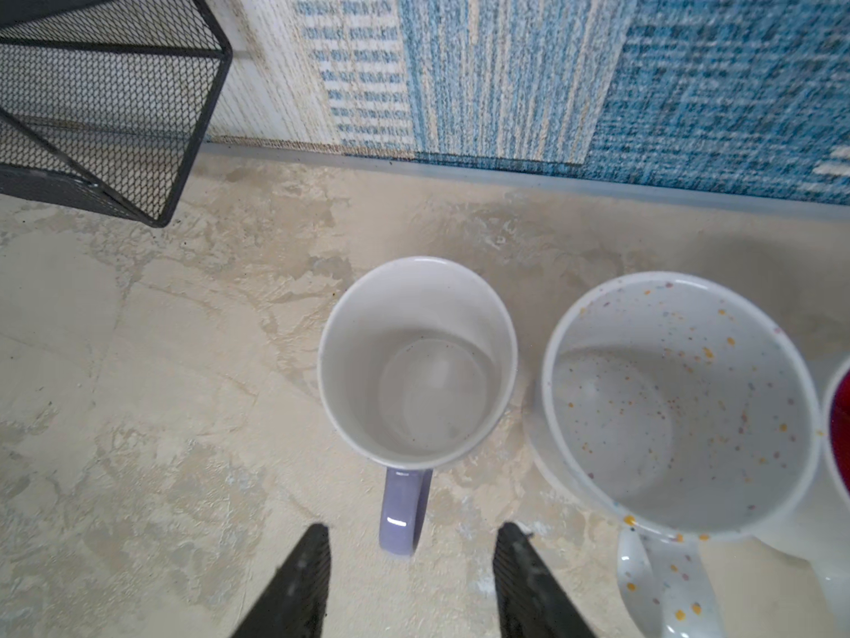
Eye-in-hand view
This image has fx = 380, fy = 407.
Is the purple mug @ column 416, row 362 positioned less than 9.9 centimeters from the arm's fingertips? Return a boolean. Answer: false
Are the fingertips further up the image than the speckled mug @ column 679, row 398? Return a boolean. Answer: false
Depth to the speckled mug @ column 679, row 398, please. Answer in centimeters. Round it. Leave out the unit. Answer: 20
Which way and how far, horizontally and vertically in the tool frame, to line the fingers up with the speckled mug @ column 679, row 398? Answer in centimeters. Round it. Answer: 14 to the right / 3 down
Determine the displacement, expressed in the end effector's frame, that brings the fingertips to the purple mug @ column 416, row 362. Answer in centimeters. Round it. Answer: 1 to the right / 4 down / 15 forward
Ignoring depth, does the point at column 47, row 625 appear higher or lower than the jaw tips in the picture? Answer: lower
